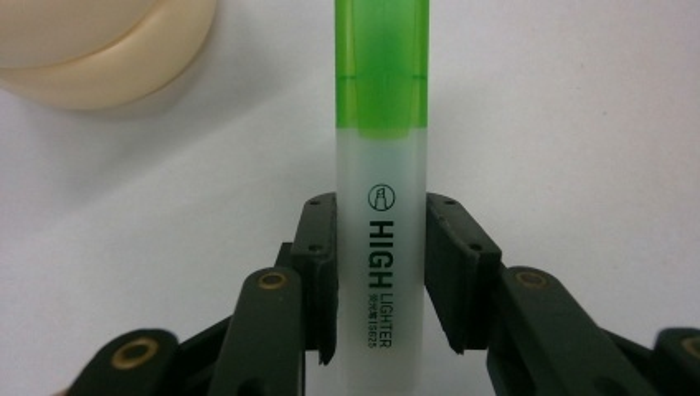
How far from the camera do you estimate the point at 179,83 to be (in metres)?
0.164

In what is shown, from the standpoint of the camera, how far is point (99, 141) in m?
0.157

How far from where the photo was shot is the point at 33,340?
0.149m

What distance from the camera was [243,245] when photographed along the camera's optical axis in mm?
158

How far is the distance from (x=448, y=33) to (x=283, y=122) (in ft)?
0.299

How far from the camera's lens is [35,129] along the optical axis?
156 millimetres

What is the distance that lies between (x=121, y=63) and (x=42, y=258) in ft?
0.305

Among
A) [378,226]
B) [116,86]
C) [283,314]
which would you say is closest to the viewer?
[283,314]

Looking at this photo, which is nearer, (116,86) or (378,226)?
(378,226)

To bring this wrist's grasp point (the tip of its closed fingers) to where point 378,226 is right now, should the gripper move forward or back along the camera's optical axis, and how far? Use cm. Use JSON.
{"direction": "back", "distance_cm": 2.8}

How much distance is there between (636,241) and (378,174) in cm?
14.7

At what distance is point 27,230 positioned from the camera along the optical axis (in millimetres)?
152

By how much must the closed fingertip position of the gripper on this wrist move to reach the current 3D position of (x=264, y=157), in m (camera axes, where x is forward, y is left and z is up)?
(0.051, 0.049, 0.026)

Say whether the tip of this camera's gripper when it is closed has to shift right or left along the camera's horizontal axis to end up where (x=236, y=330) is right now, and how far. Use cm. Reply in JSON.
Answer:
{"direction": "left", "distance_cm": 2.8}

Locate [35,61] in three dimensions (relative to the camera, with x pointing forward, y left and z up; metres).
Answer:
(0.110, 0.097, 0.042)

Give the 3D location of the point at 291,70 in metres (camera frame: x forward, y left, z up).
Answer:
(0.172, 0.028, 0.062)

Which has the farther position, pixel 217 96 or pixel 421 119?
pixel 217 96

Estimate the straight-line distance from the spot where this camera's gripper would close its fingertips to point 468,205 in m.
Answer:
0.065

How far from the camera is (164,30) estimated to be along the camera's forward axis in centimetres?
13.0

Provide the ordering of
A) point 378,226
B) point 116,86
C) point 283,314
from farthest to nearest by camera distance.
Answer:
point 116,86
point 378,226
point 283,314

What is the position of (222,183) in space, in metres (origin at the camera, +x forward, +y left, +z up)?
(0.162, 0.058, 0.007)

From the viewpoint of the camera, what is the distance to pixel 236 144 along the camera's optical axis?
165mm

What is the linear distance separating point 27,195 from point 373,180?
0.160 m

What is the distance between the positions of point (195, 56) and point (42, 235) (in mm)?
103

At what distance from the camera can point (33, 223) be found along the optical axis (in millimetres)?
152

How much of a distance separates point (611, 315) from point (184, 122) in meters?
0.209

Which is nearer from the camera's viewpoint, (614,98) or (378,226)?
(378,226)
